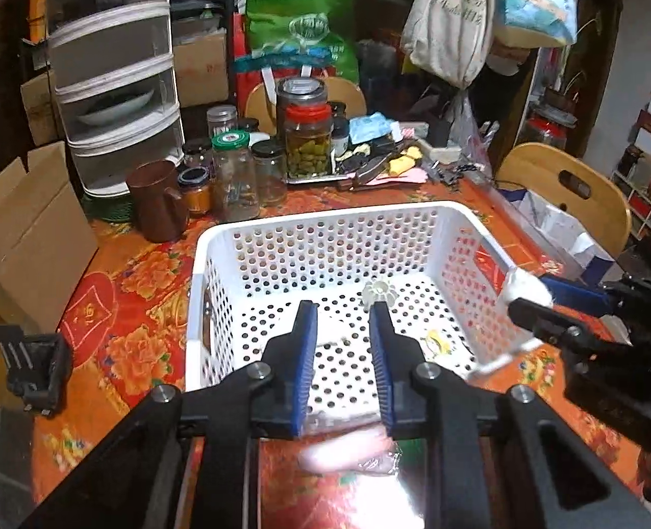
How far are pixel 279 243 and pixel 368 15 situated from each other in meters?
1.156

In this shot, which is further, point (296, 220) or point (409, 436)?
point (296, 220)

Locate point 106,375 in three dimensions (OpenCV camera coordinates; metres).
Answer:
(-0.271, 0.145, 0.304)

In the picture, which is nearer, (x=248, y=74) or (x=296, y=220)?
(x=296, y=220)

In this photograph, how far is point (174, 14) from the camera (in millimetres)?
566

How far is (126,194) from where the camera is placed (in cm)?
46.9

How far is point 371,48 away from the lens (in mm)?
927

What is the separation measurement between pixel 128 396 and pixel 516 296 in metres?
0.391

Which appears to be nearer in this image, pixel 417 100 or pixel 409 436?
pixel 409 436

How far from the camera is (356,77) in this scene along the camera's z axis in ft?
3.112

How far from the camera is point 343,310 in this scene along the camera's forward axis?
1.251 ft

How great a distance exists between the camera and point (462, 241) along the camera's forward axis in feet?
1.150

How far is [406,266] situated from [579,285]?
0.267 m

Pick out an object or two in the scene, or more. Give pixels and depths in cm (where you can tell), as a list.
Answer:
- white perforated basket (227, 243): 32.2 cm
- brown cup (156, 199): 41.8 cm
- cardboard box (18, 237)
- blurred pink soft packet (345, 455)

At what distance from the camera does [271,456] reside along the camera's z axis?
0.268 metres

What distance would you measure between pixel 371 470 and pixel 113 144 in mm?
566

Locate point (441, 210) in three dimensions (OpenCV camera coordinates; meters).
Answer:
(0.139, -0.063, 0.356)

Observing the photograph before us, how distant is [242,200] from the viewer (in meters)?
0.485
